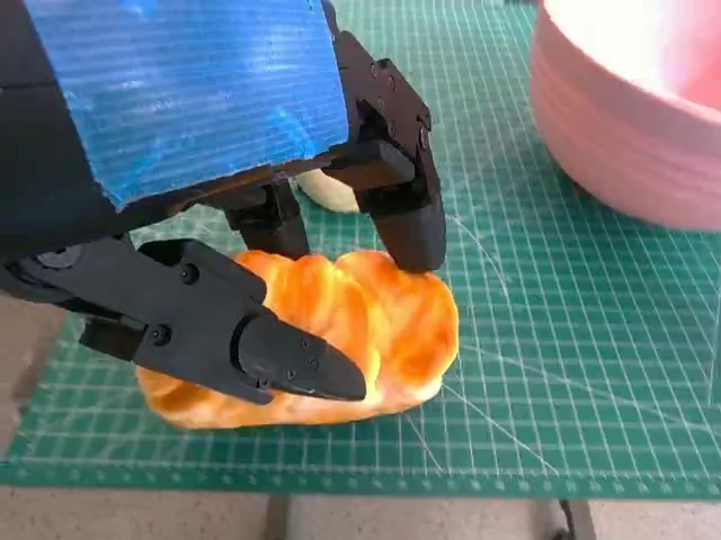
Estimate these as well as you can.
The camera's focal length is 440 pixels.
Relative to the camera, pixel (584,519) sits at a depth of 169 mm.
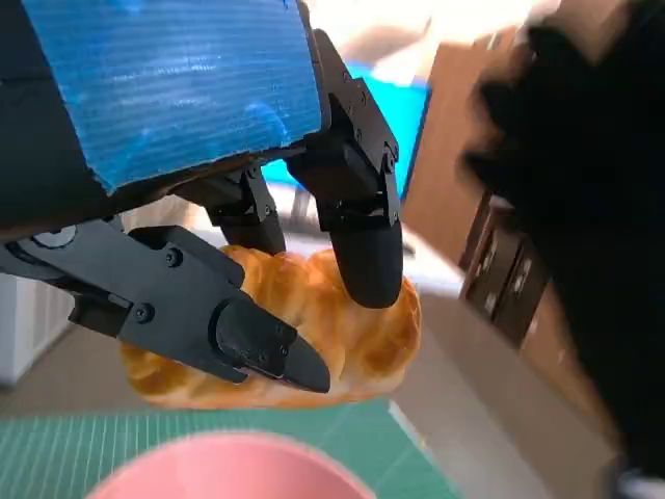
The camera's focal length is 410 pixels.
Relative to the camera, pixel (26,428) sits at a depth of 389 mm.
